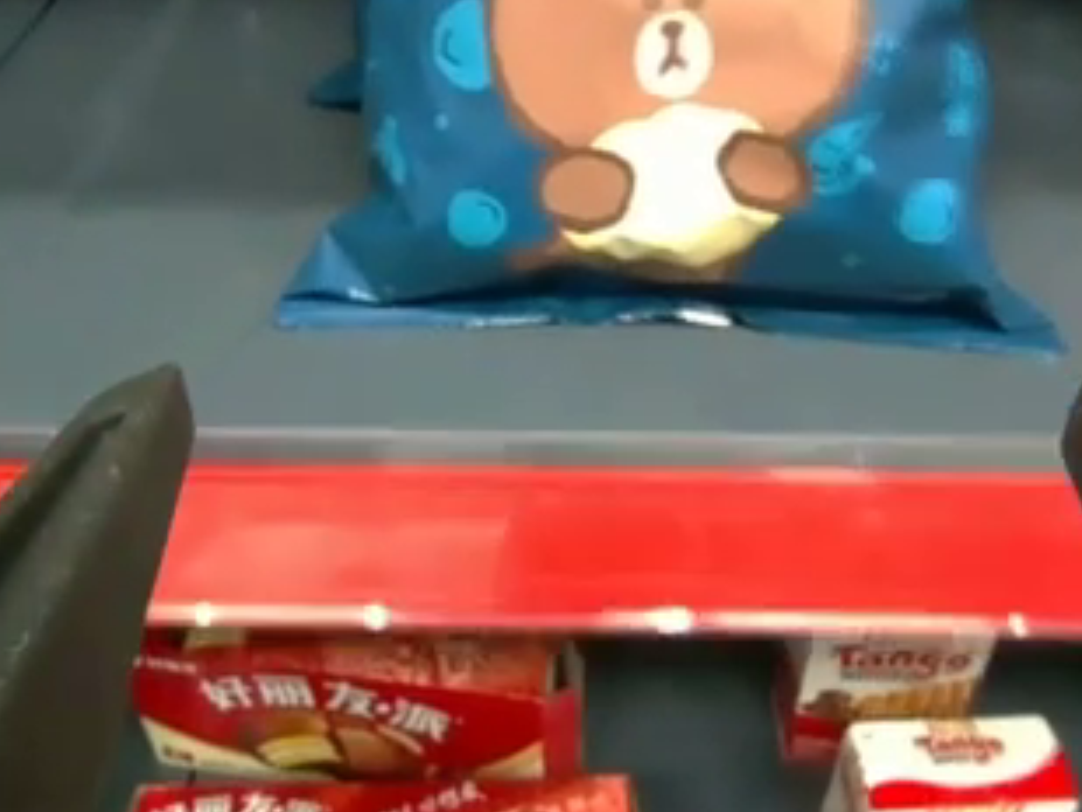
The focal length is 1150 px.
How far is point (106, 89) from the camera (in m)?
0.435
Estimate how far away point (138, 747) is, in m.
0.670
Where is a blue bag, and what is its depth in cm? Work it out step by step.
Location: (663, 57)
Endpoints: (364, 61), (986, 82)
Size in pixels = √((986 − 364)² + (82 − 61)²) = 622 px
Actual size ≈ 15.8 cm
Depth = focal length × actual size ÷ size in pixels = 1150 × 15.8 ÷ 622 = 29.2 cm
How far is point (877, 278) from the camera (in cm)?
30.4
